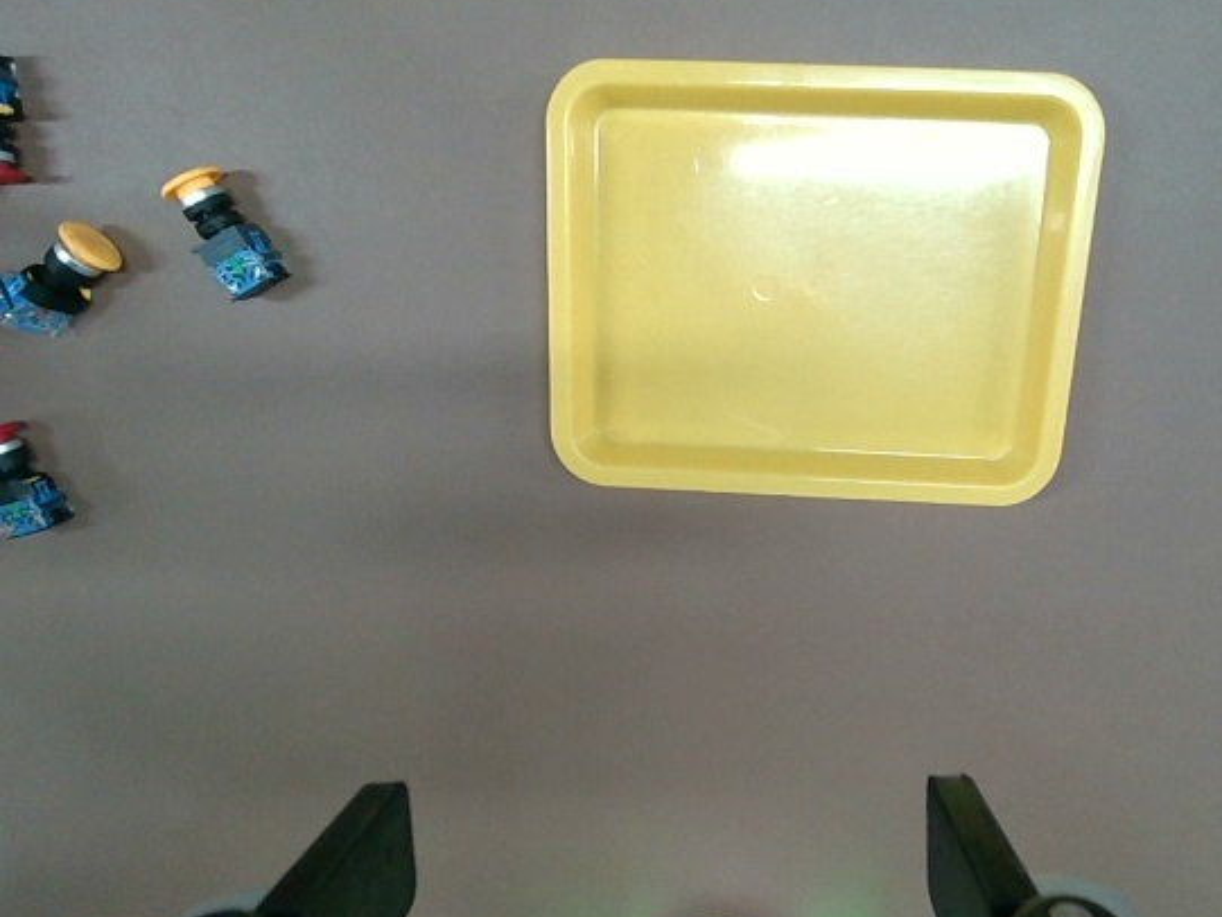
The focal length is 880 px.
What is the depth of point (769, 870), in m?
0.681
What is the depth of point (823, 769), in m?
0.654
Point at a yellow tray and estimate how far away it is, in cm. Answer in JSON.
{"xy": [823, 464], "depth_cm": 58.5}
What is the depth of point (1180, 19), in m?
0.509
